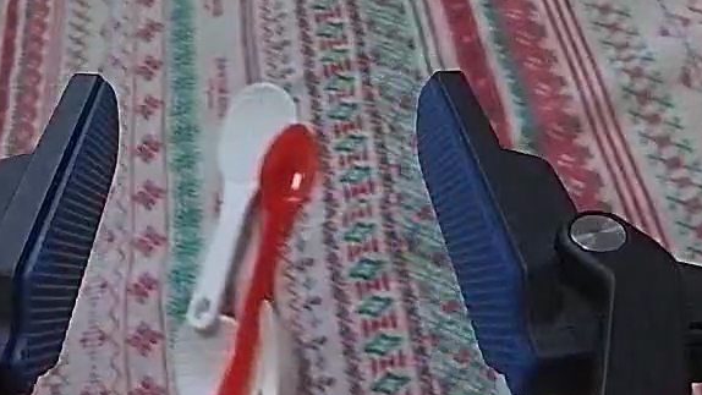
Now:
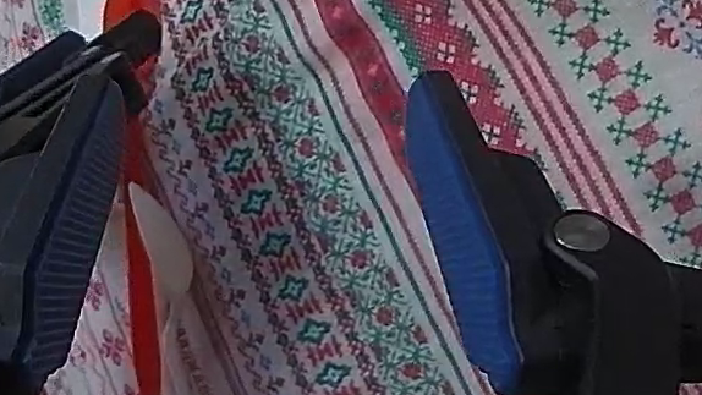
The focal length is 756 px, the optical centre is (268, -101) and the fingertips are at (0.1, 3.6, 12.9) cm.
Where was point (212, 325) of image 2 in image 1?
out of view
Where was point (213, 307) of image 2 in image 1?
out of view
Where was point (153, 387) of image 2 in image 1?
out of view
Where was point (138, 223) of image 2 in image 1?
[244, 347]
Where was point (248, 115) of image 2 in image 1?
[397, 271]
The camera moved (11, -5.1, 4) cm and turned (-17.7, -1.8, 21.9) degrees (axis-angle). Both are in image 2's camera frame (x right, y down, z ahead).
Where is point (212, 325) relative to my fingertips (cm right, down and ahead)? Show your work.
Match in image 1: out of view, so can't triangulate
Estimated depth ≈ 27.0 cm
Right of the camera ≈ -2.3 cm
Down from the camera ≈ 17.2 cm
Offset = (right, down, depth) - fingertips = (-2.3, 17.2, 27.0) - (0.1, 3.6, 12.9) = (-2.4, 13.6, 14.1) cm
Would the fingertips close on that exact spot? no
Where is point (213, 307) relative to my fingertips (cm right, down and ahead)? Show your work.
Match in image 1: out of view, so can't triangulate
Estimated depth ≈ 27.3 cm
Right of the camera ≈ -2.2 cm
Down from the camera ≈ 16.5 cm
Offset = (right, down, depth) - fingertips = (-2.2, 16.5, 27.3) - (0.1, 3.6, 12.9) = (-2.3, 12.9, 14.4) cm
Would the fingertips close on that exact spot? no
